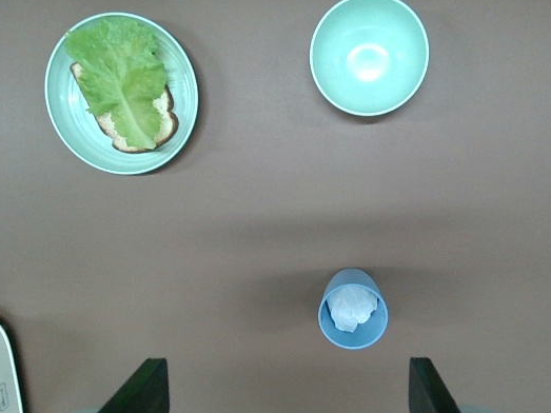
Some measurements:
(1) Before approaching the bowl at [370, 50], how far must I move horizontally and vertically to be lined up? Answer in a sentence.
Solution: Jog 7.6 cm right and 23.1 cm up.
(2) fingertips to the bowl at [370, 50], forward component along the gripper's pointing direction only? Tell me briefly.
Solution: 35.7 cm more.
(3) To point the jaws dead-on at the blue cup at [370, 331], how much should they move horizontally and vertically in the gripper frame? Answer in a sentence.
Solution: The in-plane displacement from the gripper axis to the blue cup at [370, 331] amounts to 7.5 cm right and 10.9 cm down.
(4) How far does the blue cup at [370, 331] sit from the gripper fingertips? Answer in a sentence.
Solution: The fingertips are 34.4 cm from the blue cup at [370, 331].
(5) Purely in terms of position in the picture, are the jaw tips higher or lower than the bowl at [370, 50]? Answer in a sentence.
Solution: The jaw tips are lower in the picture.
